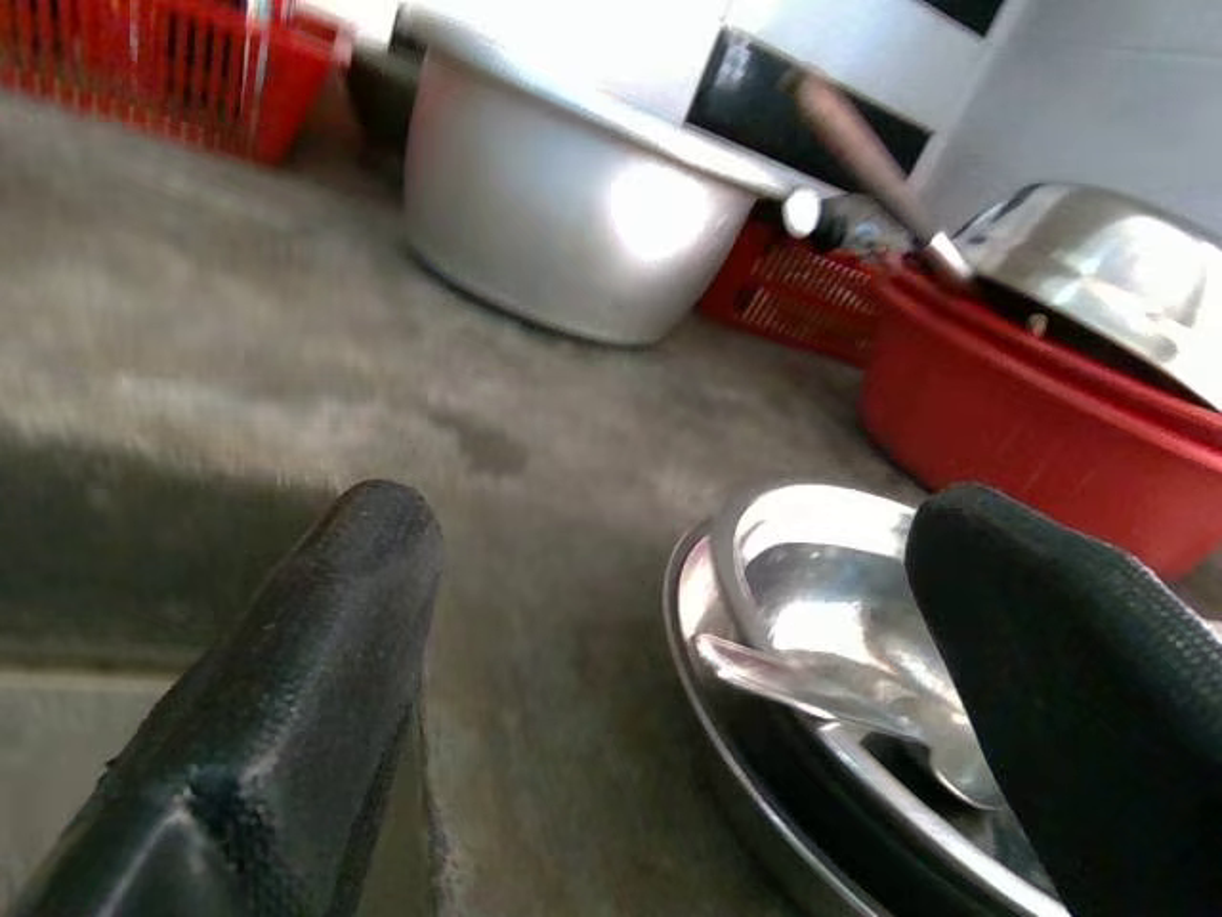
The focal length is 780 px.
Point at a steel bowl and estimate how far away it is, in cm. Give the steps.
Pixel: (587, 214)
Edge pixels: (517, 314), (613, 98)
Size in the image = sqrt((613 - 517)**2 + (314 - 98)**2) = 236 px
Physical size ~ 12.5 cm
Depth = focal length * physical size / size in the image = 780 * 12.5 / 236 = 41.3 cm
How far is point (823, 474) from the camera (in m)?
0.412
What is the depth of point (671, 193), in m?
0.390
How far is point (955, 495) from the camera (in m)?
0.093
